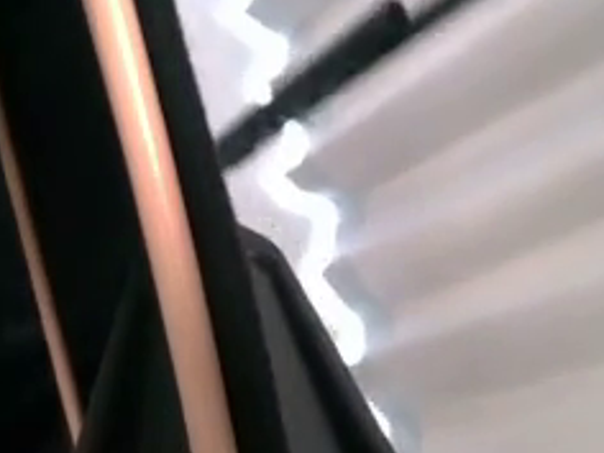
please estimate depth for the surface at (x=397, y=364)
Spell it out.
five feet
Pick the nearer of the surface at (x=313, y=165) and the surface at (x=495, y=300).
the surface at (x=495, y=300)
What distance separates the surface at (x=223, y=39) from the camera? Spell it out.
five feet
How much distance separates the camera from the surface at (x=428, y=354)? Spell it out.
five feet
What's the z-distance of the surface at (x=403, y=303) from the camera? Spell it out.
five feet
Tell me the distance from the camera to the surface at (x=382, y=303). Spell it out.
five feet
